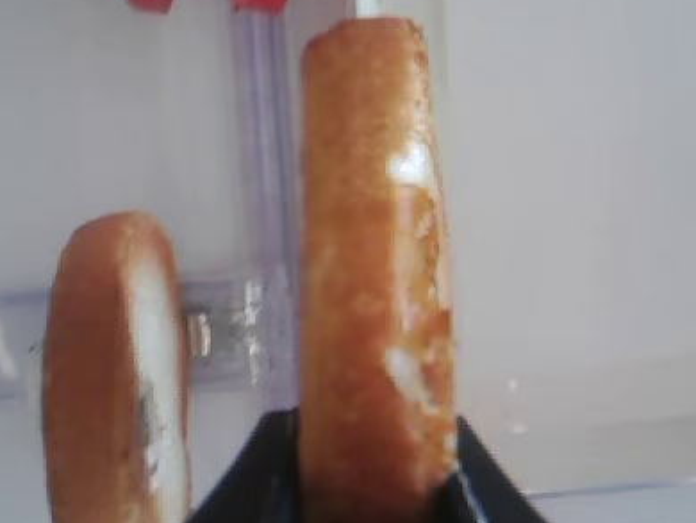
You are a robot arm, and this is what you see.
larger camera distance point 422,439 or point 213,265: point 213,265
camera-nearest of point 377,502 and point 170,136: point 377,502
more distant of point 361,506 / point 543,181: point 543,181
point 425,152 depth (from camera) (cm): 9.9
